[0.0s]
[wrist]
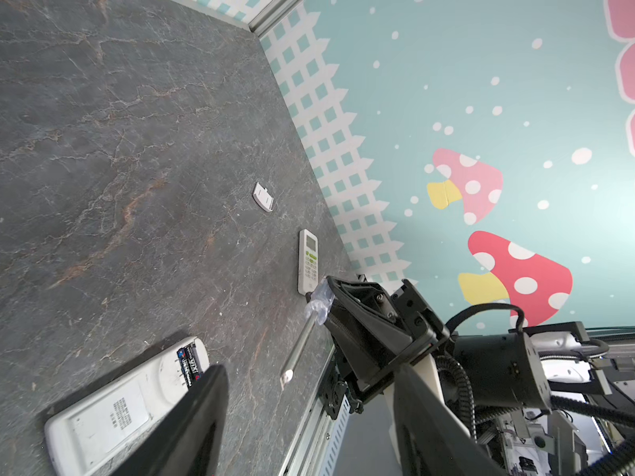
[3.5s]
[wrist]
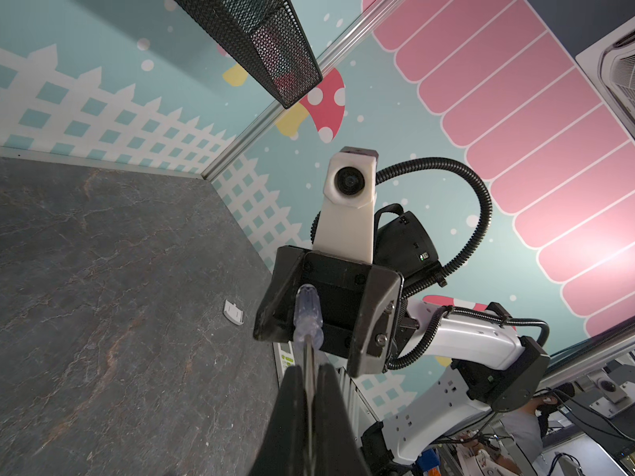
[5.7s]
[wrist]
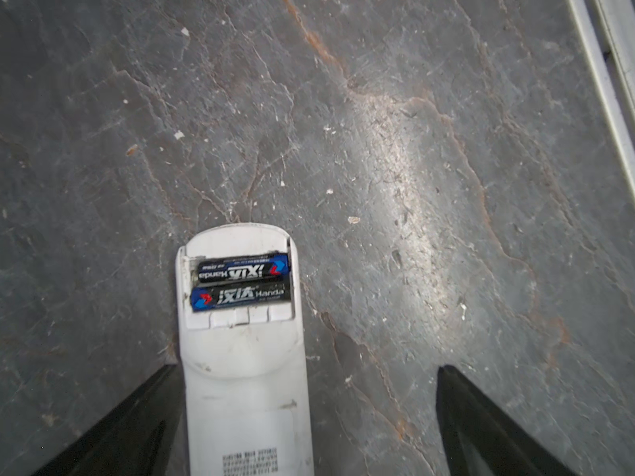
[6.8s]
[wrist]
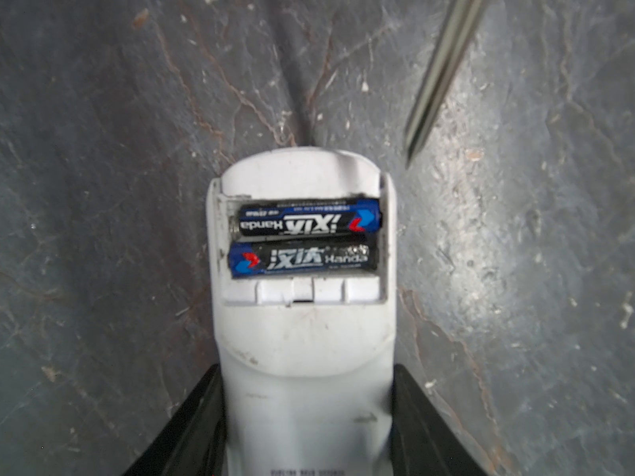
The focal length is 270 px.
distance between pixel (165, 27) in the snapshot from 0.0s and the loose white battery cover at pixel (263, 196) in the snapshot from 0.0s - 0.303m
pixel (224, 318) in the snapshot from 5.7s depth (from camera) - 0.121m
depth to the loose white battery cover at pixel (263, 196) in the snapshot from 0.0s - 0.528m
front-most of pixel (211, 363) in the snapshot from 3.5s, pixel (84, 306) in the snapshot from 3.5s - pixel (84, 306) in the snapshot from 3.5s
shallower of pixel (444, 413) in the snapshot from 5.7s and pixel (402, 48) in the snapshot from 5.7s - pixel (444, 413) in the snapshot from 5.7s
